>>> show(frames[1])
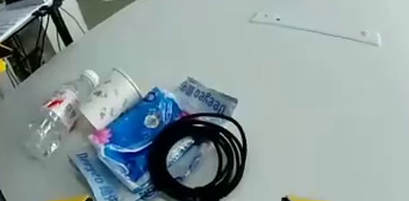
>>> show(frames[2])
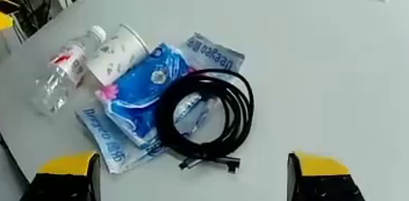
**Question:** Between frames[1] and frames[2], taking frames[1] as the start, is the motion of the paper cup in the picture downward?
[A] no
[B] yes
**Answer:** A

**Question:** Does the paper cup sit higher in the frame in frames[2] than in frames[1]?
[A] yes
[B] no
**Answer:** A

